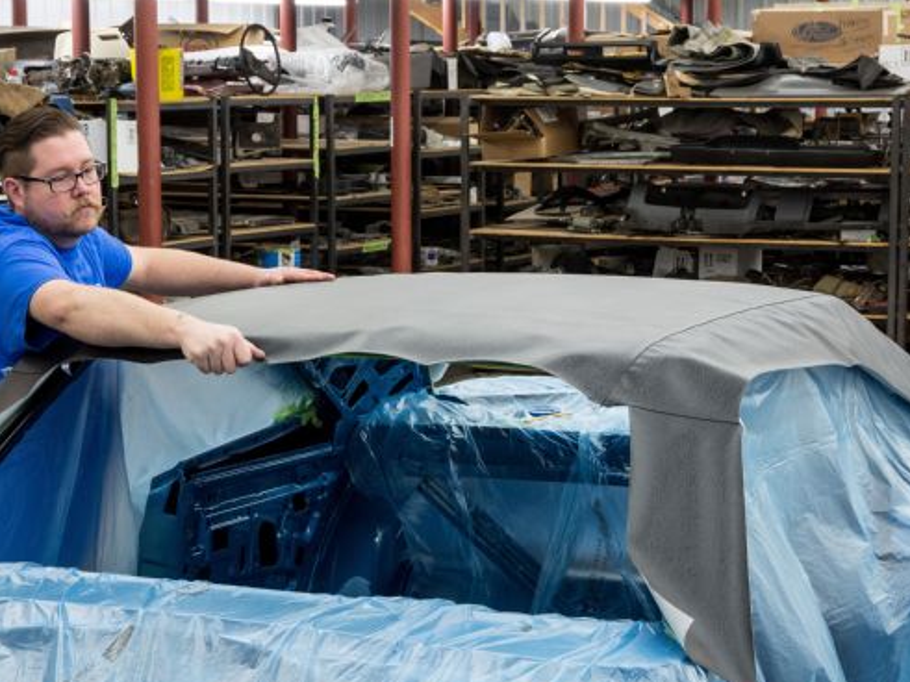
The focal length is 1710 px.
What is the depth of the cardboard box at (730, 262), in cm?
1007.8
